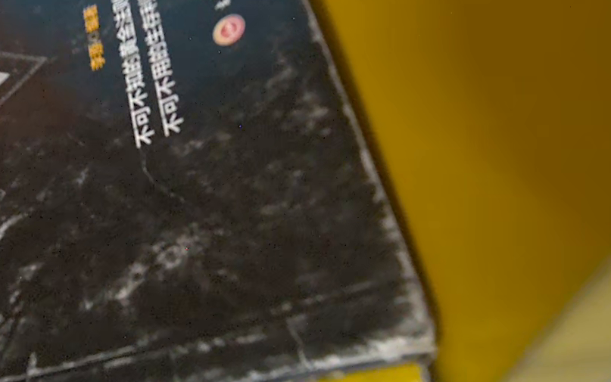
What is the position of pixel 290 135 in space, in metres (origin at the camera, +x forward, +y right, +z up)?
(0.093, -0.004, 0.009)

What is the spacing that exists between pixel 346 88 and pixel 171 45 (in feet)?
0.124

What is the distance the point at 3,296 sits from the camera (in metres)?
0.084

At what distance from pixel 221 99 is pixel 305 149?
1.9 centimetres

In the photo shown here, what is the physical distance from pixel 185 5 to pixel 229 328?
2.66 inches

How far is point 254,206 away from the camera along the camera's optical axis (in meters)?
0.089

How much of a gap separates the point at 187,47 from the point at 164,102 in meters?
0.014

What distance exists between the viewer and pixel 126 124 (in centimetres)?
9.8

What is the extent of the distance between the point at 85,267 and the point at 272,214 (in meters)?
0.035

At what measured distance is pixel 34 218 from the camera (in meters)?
0.090

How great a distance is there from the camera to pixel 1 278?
0.085 metres

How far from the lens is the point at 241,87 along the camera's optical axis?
9.8cm

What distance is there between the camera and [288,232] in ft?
0.283

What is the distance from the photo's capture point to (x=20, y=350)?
0.261ft

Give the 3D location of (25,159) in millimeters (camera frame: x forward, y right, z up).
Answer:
(96, -58, 6)

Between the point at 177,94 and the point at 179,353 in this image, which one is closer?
the point at 179,353

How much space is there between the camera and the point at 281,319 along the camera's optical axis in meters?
0.081

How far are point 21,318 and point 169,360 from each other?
0.097 ft

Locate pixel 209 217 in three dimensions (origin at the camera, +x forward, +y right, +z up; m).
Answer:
(0.088, -0.017, -0.004)
